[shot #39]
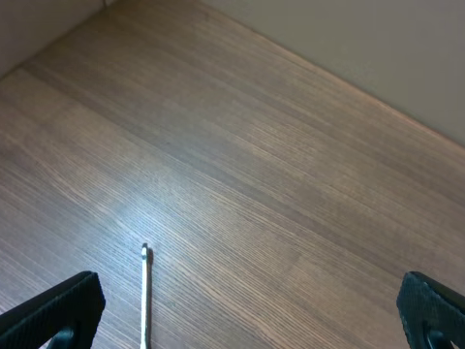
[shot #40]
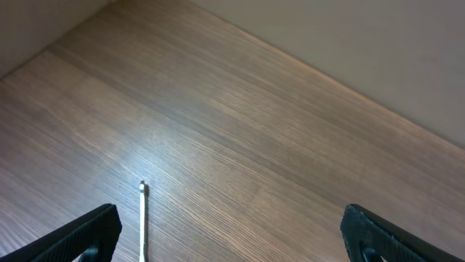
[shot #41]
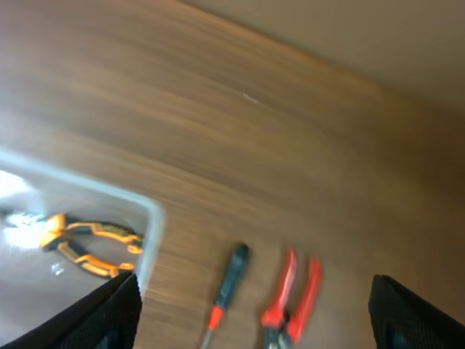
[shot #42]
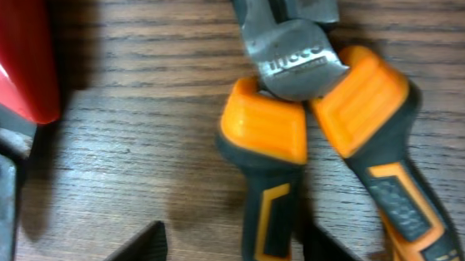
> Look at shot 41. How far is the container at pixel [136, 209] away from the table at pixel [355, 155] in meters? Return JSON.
{"answer_m": 0.307}
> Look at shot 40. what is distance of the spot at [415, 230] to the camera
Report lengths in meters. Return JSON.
{"answer_m": 0.371}
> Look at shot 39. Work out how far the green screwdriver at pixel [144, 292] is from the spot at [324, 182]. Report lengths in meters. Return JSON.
{"answer_m": 0.255}
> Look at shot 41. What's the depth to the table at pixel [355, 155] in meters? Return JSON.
{"answer_m": 0.446}
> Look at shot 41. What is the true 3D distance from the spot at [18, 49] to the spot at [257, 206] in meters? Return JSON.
{"answer_m": 0.350}
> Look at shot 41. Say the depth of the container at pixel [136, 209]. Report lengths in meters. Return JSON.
{"answer_m": 0.379}
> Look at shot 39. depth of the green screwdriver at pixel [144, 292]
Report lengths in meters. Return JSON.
{"answer_m": 0.340}
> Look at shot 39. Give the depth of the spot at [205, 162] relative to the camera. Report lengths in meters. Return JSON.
{"answer_m": 0.416}
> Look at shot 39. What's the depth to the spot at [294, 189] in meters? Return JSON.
{"answer_m": 0.405}
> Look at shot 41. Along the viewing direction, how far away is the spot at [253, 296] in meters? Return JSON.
{"answer_m": 0.378}
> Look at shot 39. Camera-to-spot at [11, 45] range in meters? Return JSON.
{"answer_m": 0.447}
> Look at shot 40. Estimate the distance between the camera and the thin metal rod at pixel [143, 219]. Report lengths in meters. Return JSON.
{"answer_m": 0.331}
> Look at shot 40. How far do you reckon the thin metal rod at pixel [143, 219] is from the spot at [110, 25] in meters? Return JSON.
{"answer_m": 0.400}
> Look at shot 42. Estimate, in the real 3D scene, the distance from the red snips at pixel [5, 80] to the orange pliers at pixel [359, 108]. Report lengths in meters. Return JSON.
{"answer_m": 0.076}
